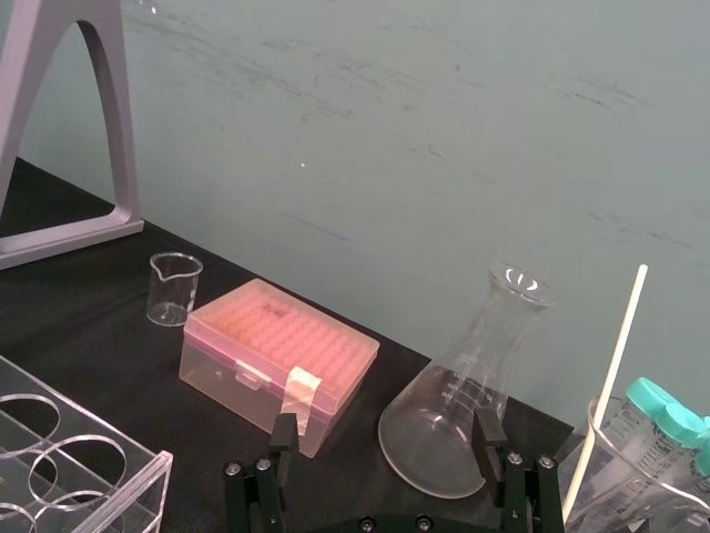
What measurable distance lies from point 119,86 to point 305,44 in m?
0.338

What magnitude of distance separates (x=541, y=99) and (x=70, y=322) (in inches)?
22.30

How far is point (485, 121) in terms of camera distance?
1.919 ft

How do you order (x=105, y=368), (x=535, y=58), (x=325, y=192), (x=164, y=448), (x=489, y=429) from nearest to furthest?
(x=489, y=429)
(x=164, y=448)
(x=105, y=368)
(x=535, y=58)
(x=325, y=192)

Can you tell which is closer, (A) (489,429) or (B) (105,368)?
(A) (489,429)

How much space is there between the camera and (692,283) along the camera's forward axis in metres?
0.563

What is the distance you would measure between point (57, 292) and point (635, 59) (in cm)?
64.6

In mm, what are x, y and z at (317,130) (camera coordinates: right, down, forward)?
(-63, -218, 666)

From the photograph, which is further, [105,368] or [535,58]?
[535,58]

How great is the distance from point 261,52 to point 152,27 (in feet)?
0.662

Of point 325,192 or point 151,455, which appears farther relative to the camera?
point 325,192

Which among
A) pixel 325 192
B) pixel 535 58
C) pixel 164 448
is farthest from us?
pixel 325 192

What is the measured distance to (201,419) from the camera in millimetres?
282

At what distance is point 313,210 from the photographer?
2.338ft

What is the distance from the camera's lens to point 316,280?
0.755 metres

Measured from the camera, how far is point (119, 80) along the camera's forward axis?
14.38 inches

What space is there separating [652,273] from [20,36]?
0.698m

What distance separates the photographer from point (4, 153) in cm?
30.9

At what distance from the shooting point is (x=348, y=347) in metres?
0.319

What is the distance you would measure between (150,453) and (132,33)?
772 mm

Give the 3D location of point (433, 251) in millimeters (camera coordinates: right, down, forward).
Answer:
(112, -34, 667)

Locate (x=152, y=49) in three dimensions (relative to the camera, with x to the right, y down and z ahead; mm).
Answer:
(-340, -368, 711)

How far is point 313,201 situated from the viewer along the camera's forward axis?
0.707 meters
